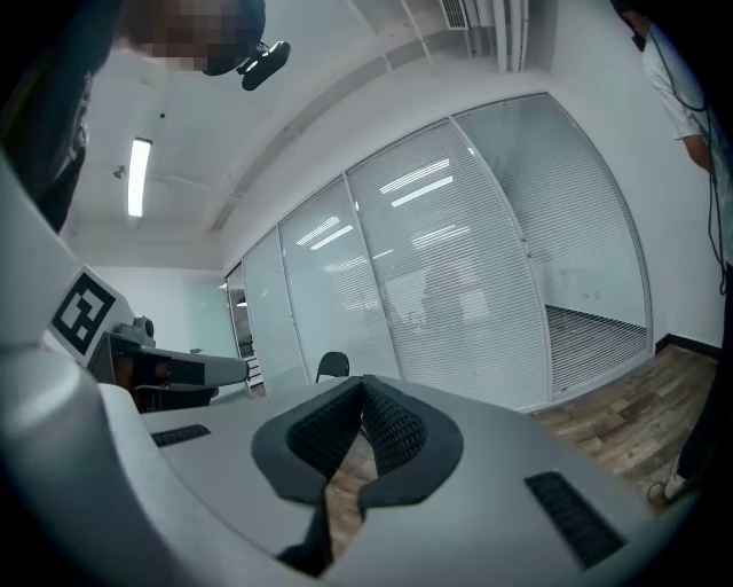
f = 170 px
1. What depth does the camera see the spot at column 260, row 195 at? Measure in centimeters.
approx. 255.6 centimeters
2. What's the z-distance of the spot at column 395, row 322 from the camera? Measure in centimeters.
approx. 148.7 centimeters
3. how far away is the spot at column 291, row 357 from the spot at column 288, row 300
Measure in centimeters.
approx. 76.4 centimeters
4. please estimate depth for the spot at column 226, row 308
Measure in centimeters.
approx. 322.1 centimeters
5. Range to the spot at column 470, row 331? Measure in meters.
approx. 1.197 meters
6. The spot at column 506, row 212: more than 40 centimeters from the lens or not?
yes
